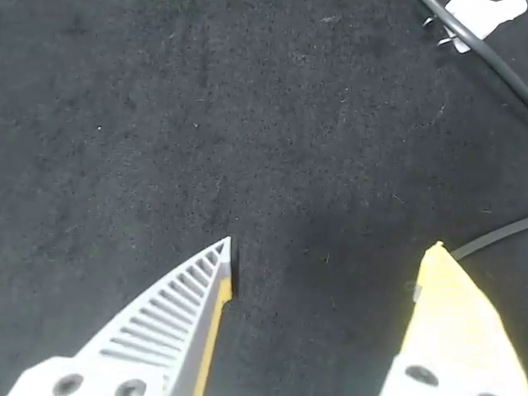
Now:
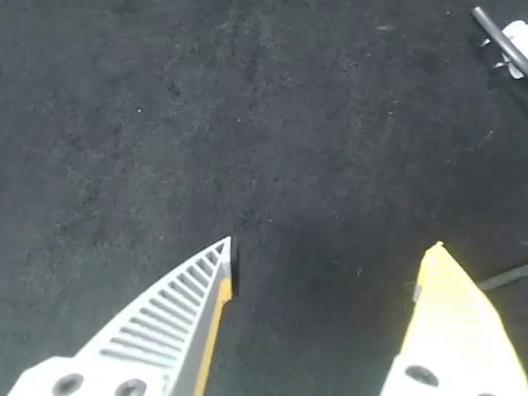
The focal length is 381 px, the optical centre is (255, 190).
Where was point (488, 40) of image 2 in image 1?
[429, 19]
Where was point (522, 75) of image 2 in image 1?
[468, 48]
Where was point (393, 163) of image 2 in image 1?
[350, 149]
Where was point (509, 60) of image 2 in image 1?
[455, 34]
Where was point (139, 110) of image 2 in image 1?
[99, 127]
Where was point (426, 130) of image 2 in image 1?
[380, 114]
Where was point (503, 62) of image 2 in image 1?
[448, 38]
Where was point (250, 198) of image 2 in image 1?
[215, 199]
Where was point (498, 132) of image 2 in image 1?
[450, 107]
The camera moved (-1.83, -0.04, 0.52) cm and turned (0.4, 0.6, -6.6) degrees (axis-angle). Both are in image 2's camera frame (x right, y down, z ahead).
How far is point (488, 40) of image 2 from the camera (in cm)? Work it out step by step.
Match in image 1: (429, 19)
Lens distortion: small
Without the rotation = (429, 19) rotated by (-0.4, -0.6, 6.6) degrees = (442, 44)
Disparity in x = 442 - 488 = -46 px
Pixels from centre = 442 - 255 = 187 px
Depth = (focal length × move right - pixels from centre × move ahead) / disparity = (381 × (-1.83) - 187 × 0.52) / (-46) = (-697.23 - 97.24) / (-46) = -794.47 / (-46) = 17.3 cm
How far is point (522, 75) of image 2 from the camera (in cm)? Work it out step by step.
Match in image 1: (468, 48)
Lens distortion: small
Without the rotation = (468, 48) rotated by (-0.4, -0.6, 6.6) degrees = (477, 77)
Disparity in x = 477 - 522 = -45 px
Pixels from centre = 477 - 255 = 222 px
Depth = (focal length × move right - pixels from centre × move ahead) / disparity = (381 × (-1.83) - 222 × 0.52) / (-45) = (-697.23 - 115.44) / (-45) = -812.67 / (-45) = 18.1 cm
